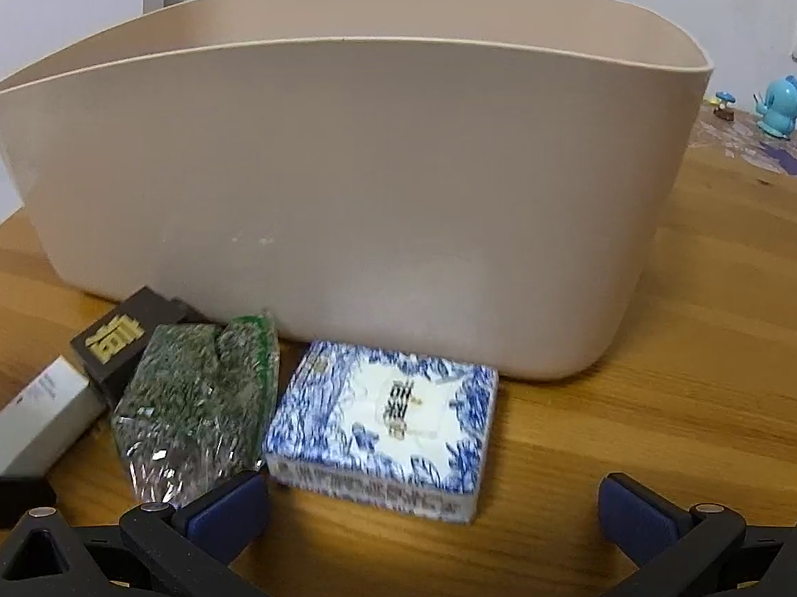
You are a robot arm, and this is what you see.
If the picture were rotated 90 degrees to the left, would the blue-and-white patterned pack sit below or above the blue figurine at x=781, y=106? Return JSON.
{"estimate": "below"}
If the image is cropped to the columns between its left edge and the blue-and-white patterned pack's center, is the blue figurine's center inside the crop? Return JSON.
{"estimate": "no"}
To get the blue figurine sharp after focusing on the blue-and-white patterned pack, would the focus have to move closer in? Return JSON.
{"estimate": "no"}
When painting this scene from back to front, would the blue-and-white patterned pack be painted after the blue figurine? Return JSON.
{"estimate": "yes"}
